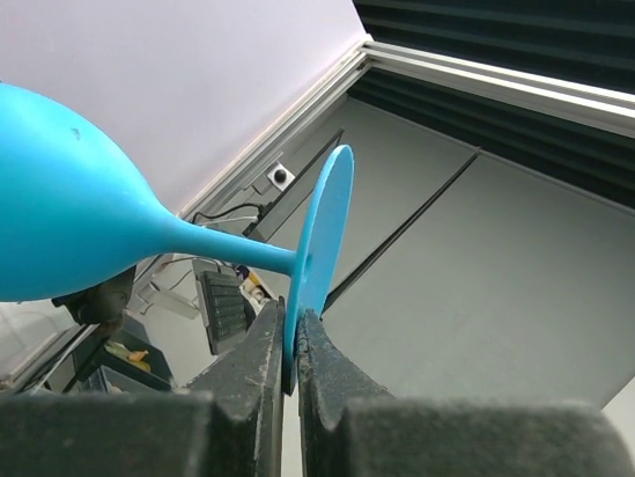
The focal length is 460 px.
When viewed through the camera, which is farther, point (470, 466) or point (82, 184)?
point (82, 184)

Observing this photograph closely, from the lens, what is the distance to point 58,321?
0.486 meters

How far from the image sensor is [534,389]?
237.0cm

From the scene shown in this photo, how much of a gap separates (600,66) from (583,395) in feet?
5.070

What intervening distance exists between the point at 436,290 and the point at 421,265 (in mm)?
206

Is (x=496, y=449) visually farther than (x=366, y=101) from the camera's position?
No

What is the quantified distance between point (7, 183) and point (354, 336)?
2908mm

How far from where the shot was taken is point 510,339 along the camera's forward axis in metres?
2.547

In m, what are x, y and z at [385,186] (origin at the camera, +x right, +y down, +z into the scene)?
(0.508, -0.382, 3.443)

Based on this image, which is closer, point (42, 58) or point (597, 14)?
point (42, 58)

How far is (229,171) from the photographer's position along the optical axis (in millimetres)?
813

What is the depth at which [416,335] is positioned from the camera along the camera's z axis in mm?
2771

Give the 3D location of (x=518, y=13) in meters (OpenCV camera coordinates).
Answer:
(0.915, -1.023, 2.131)

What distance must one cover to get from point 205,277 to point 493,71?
0.540 meters

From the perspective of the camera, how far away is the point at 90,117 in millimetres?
655

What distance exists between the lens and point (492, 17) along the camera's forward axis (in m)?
2.236

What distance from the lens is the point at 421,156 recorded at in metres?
3.453

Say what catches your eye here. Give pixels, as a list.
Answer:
- foot disc (322, 236)
